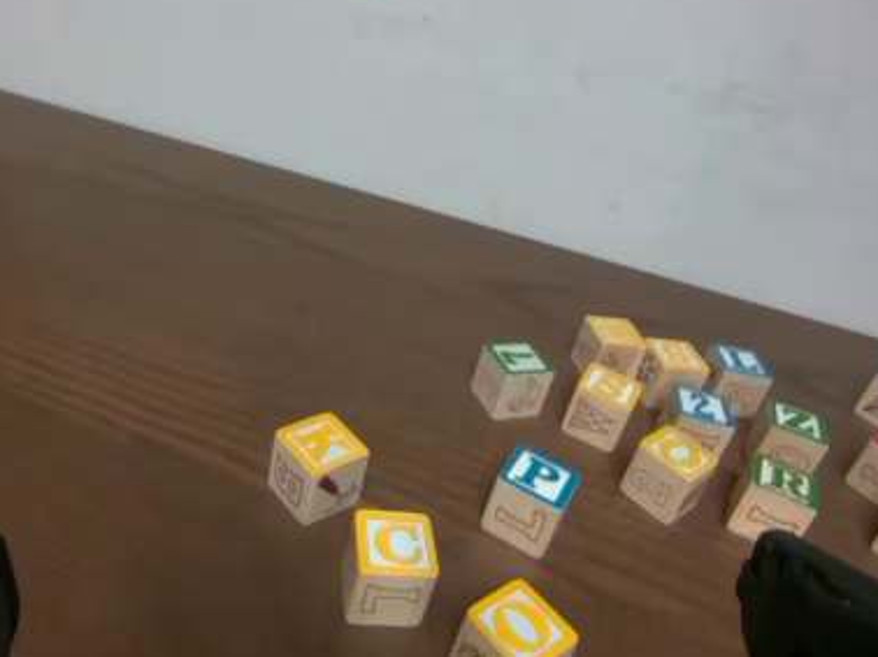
object width the block @ (x=391, y=567)	33 millimeters
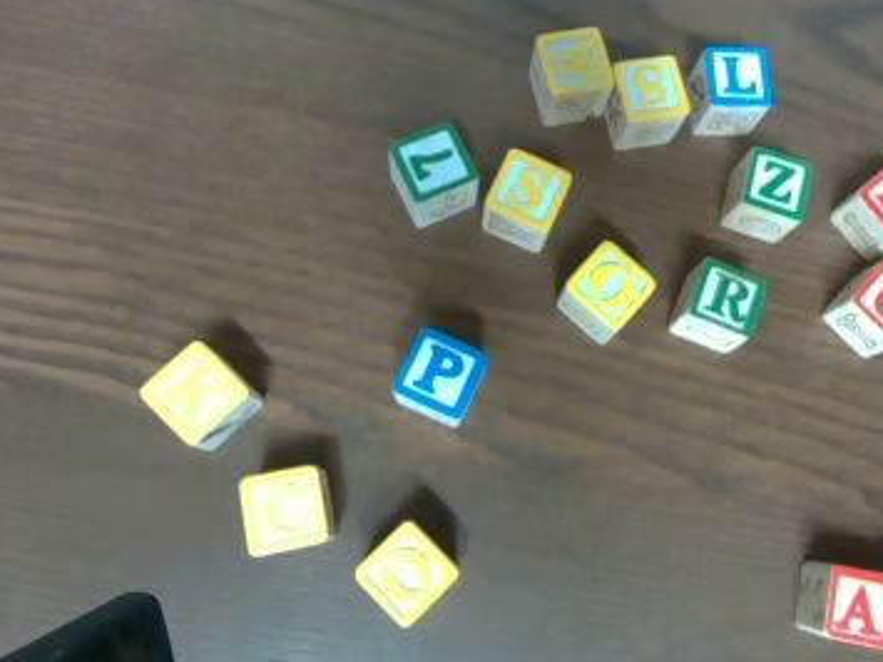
object width the blue-bordered wooden cube @ (x=443, y=367)	30 millimeters
